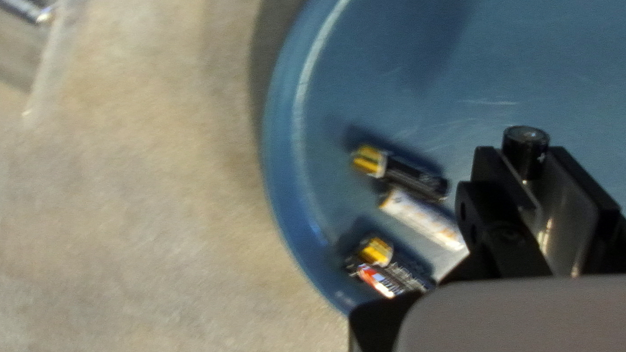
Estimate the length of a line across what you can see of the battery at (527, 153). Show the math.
True size ≈ 1.3 cm
Edges: (502, 145), (544, 158)
Size in the image = √((544 - 502)² + (158 - 145)²) = 44 px
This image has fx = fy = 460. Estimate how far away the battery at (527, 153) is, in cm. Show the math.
Depth = focal length × true size / size in the image = 460 × 1.3 / 44 = 13.6 cm
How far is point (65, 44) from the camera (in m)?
0.204
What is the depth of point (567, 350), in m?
0.069
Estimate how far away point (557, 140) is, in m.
0.225
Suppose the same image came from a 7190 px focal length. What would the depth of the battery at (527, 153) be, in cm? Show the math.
Depth = focal length × true size / size in the image = 7190 × 1.3 / 44 = 212.4 cm
